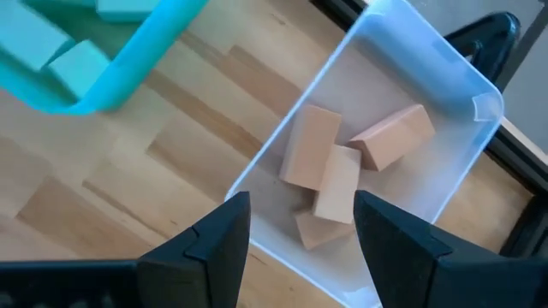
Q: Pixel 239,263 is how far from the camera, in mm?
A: 86 mm.
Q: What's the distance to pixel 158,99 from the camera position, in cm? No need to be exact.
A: 22 cm.
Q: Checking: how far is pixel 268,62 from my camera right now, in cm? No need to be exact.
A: 23 cm.
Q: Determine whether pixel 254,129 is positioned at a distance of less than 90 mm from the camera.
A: No.
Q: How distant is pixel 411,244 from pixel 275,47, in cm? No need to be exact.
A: 21 cm.
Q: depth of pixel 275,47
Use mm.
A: 235 mm.
